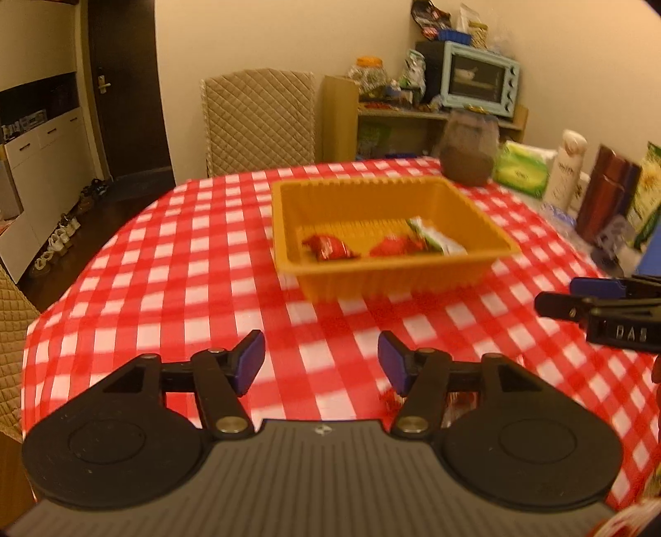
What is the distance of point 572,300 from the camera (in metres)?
0.15

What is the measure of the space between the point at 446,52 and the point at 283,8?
0.72 meters

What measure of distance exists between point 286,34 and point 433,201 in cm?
112.8

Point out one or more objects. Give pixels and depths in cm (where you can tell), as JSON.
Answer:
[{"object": "dark jar", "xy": [469, 153], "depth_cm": 55.6}, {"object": "green-and-white packet", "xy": [435, 239], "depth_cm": 38.9}, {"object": "brown flask", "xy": [603, 194]}, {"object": "red wrapper", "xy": [462, 403]}, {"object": "toaster oven", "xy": [481, 79], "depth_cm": 109.5}, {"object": "white bottle", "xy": [564, 169], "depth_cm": 47.1}]

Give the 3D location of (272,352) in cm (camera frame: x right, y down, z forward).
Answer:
(-4.6, 8.6, 27.9)

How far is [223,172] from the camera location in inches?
44.45

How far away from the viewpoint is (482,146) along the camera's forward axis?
1.791 ft

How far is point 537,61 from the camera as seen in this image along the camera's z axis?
0.92 m

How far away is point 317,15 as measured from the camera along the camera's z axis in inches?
41.11

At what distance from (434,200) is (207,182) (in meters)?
0.44

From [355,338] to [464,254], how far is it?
141 millimetres

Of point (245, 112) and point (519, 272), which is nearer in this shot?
point (519, 272)

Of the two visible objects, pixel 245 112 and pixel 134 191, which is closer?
pixel 245 112

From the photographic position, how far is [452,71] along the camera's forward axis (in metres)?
1.03

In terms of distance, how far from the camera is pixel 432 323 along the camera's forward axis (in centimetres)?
30.9

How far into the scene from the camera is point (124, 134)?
238.9 cm

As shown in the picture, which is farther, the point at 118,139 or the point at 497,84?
the point at 118,139

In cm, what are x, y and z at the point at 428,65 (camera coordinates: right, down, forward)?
(47.7, -87.5, 112.0)
